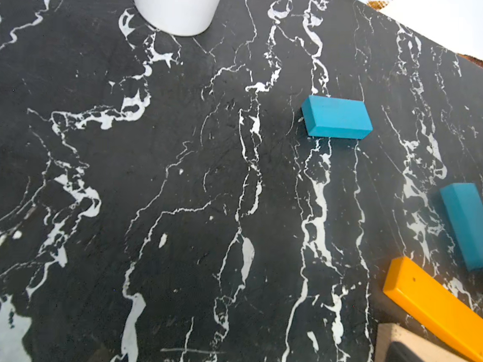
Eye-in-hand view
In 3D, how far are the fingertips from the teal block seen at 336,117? 19.6 cm
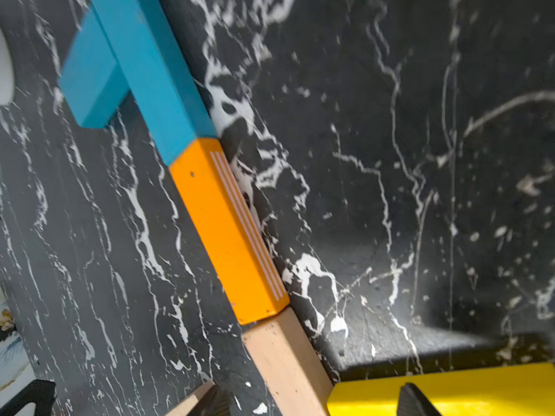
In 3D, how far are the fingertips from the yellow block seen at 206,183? 9.8 cm
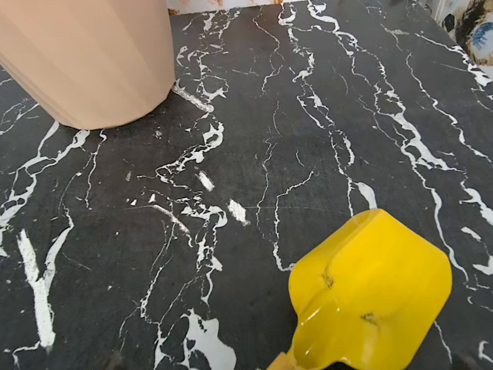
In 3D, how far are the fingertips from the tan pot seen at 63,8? 21.1 cm
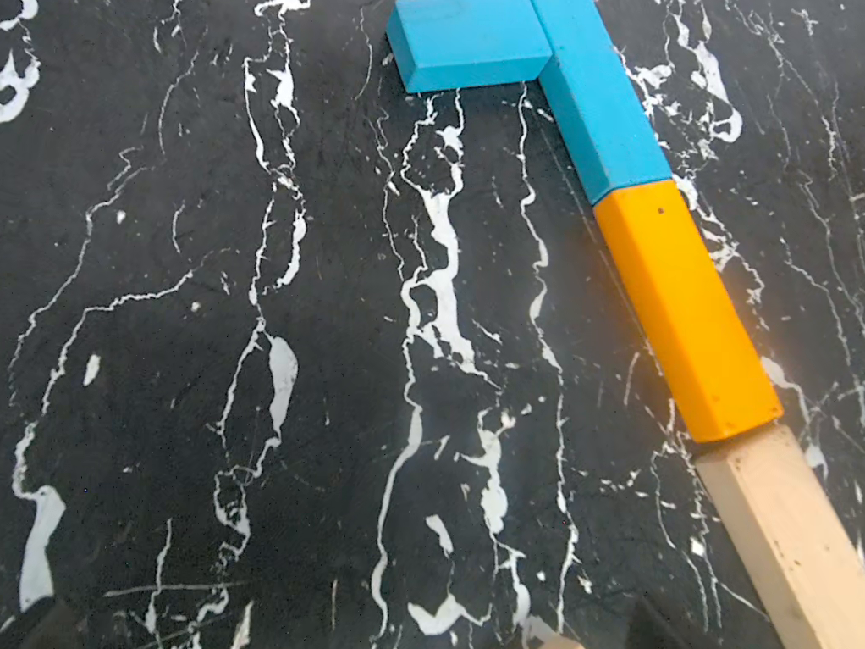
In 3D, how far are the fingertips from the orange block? 15.5 cm
